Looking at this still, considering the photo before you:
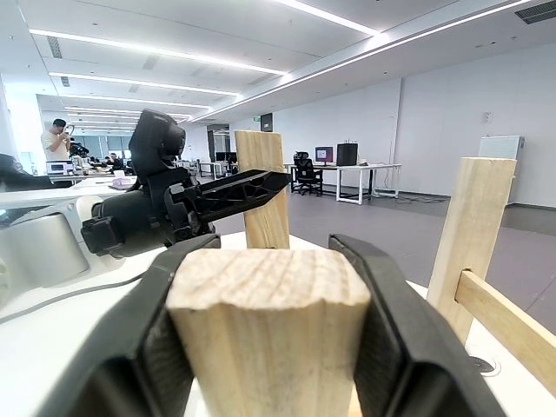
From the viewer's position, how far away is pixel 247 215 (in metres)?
0.206

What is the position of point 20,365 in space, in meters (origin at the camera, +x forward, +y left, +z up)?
(0.301, 0.300, -0.166)

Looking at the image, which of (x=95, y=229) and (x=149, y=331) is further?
(x=95, y=229)

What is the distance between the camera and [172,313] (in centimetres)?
6.2

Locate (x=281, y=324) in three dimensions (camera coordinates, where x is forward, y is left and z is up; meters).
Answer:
(0.062, -0.001, -0.024)

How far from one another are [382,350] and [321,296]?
0.017 m

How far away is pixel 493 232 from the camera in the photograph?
19.6 cm

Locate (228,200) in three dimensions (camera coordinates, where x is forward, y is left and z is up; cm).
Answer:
(19.2, 3.5, 1.7)

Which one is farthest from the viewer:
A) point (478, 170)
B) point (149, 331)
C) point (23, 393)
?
point (23, 393)

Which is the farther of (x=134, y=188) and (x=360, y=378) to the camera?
(x=134, y=188)

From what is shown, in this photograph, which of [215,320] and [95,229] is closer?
[215,320]

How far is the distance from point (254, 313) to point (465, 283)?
208mm

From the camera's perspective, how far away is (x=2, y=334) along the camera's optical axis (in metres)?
0.356

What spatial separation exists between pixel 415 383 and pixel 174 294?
5.6 cm

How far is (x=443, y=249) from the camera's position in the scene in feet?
0.692

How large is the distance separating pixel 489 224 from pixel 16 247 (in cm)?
33.7

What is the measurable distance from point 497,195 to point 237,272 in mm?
206

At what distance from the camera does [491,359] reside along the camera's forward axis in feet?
0.922

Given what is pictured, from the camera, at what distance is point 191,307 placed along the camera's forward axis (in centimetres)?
6.1

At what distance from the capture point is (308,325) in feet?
0.204

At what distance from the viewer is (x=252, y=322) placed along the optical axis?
6.2 centimetres

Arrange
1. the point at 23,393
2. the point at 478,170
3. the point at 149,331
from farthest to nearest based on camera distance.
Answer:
the point at 23,393
the point at 478,170
the point at 149,331
